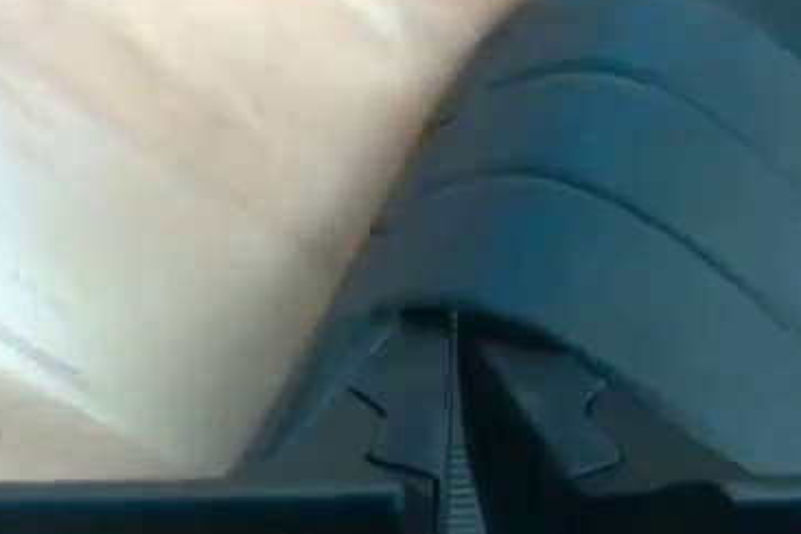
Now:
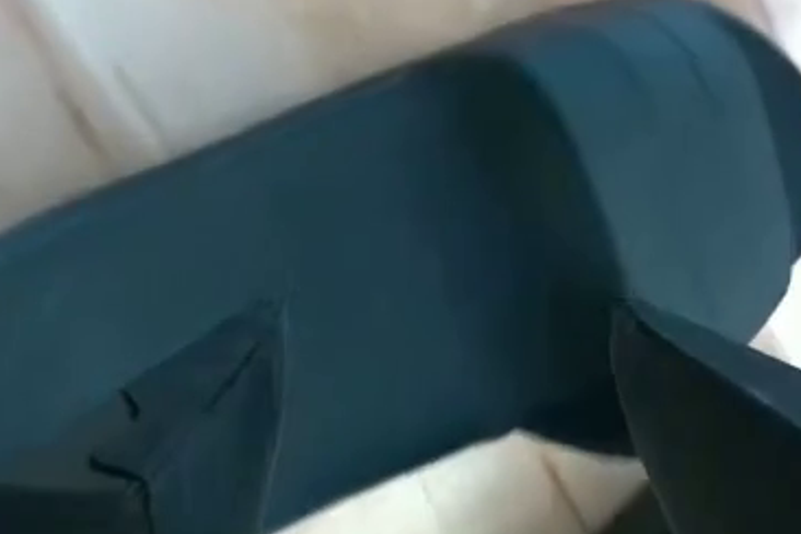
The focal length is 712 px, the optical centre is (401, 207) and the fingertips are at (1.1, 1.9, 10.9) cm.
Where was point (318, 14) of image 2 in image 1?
[182, 123]
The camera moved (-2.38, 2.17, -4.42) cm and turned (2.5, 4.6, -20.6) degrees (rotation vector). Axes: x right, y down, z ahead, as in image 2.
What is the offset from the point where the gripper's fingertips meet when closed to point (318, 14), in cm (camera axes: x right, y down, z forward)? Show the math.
Match in image 1: (182, 123)
Lens distortion: small
With the camera's turn undone = (182, 123) rotated by (-2.5, -4.6, 20.6) degrees = (160, 69)
Parallax in x = 160 - 318 = -158 px
Pixels from centre = 160 - 401 = -241 px
Depth = (focal length · move right - pixels from centre · move ahead) / parallax = (712 · (-2.38) - (-241) · (-4.42)) / (-158) = (-1694.56 - 1065.22) / (-158) = -2759.78 / (-158) = 17.5 cm
Right of the camera = (x - centre x) · depth / focal length = (318 - 401) · 17.5 / 712 = -2.0 cm
Down from the camera = (y - centre y) · depth / focal length = (14 - 207) · 17.5 / 712 = -4.7 cm
Offset = (right, down, depth) - fingertips = (-2.0, -4.7, 17.5) - (1.1, 1.9, 10.9) = (-3.1, -6.6, 6.6) cm
Between the fingers? no
